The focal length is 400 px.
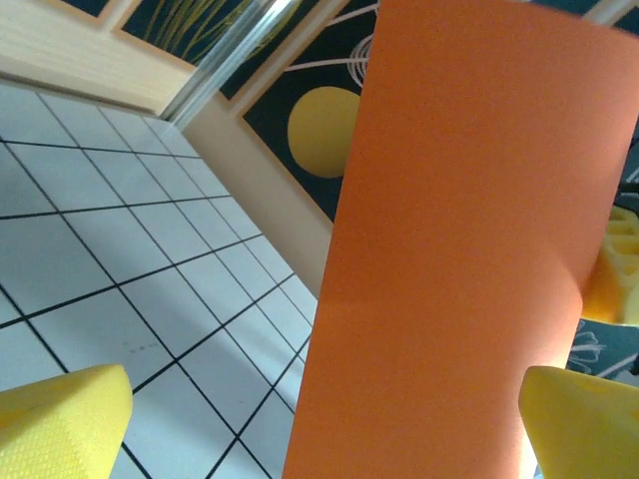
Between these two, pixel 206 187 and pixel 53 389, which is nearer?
pixel 53 389

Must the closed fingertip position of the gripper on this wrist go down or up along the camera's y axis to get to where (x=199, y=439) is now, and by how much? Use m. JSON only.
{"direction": "down", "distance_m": 0.149}

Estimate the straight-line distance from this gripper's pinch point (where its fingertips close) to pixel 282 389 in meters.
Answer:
0.445

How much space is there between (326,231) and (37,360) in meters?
0.574

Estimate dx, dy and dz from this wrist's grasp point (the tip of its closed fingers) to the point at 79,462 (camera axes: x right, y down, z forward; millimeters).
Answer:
(-48, 9, -18)

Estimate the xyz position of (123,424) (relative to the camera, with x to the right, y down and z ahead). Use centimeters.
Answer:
(-4.6, 4.3, 9.2)

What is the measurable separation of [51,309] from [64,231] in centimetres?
10.3

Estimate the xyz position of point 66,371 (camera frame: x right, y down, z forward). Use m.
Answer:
(-0.200, 0.104, 0.312)

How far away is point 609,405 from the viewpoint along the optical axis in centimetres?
7.1

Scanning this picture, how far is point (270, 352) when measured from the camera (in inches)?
21.31

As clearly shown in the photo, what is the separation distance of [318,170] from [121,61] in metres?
0.390

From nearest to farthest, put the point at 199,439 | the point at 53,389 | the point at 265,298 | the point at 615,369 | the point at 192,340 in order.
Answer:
the point at 53,389, the point at 199,439, the point at 192,340, the point at 265,298, the point at 615,369

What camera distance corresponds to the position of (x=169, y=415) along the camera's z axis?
0.357 metres

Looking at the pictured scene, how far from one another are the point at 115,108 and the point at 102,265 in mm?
370

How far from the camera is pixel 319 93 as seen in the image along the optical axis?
2.582 ft

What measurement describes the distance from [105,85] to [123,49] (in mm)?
70

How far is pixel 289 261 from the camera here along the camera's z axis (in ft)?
2.749

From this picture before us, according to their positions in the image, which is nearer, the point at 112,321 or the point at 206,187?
the point at 112,321

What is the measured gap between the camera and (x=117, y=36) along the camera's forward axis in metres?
0.593

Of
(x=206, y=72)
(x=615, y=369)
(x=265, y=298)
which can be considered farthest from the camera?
(x=206, y=72)

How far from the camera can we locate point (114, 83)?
0.661m

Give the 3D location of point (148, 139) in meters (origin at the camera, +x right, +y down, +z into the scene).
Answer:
(-0.292, -0.177, 0.678)

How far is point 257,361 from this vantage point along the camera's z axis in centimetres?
50.7

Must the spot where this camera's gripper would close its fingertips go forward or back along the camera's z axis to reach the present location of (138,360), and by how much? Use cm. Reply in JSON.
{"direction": "forward", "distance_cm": 27.7}

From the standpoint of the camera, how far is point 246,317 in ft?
1.816

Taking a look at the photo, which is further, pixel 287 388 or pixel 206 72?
pixel 206 72

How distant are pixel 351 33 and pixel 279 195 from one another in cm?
34.6
